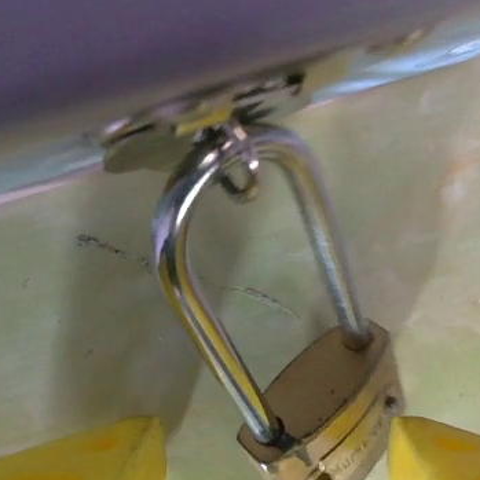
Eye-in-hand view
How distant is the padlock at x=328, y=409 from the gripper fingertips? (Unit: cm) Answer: 1.2 cm
